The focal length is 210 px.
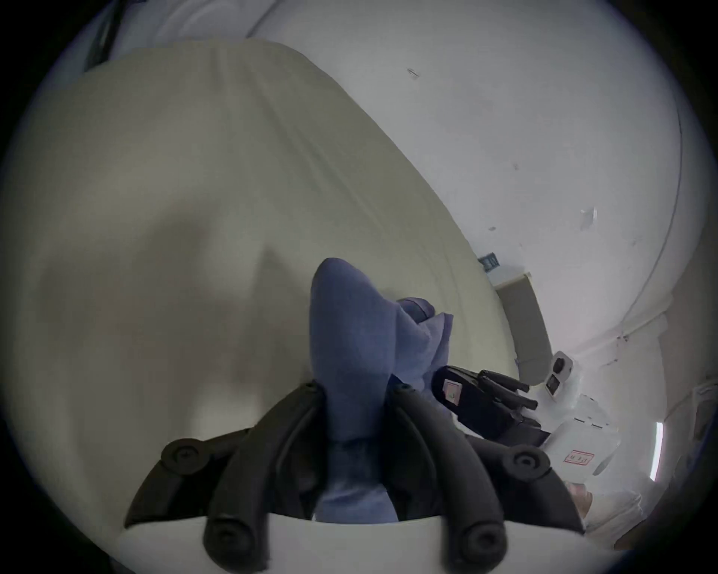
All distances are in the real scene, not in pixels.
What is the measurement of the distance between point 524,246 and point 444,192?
0.787 m

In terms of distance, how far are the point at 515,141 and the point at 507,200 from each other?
0.362m

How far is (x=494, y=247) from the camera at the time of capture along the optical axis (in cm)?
126.0

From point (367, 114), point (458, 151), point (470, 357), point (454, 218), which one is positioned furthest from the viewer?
point (454, 218)

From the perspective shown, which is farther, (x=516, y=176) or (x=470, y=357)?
(x=516, y=176)

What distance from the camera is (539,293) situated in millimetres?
1625

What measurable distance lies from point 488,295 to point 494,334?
29.1 cm

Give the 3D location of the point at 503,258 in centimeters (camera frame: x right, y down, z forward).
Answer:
(106.3, -21.9, 132.9)

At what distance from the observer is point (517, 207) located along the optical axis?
3.177 ft

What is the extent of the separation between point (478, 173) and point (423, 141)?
1.081ft

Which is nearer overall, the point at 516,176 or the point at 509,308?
the point at 516,176

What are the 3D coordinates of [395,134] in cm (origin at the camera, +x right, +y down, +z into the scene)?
(15.5, -67.0, 75.9)

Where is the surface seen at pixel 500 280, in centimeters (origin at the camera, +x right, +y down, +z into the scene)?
(119.1, -6.3, 153.3)

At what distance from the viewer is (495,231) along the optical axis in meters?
1.141

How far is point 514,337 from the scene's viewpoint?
121.1 cm

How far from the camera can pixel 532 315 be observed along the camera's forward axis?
1.187 metres

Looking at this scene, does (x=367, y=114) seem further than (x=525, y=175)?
No

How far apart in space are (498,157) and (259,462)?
1212 millimetres

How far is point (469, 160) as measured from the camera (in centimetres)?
81.0

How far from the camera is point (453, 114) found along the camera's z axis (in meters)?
0.638

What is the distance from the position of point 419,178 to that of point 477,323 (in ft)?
2.005

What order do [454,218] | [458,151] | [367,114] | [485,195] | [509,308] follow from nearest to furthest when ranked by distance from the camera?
[367,114]
[458,151]
[485,195]
[454,218]
[509,308]

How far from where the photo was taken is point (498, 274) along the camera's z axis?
148.5cm
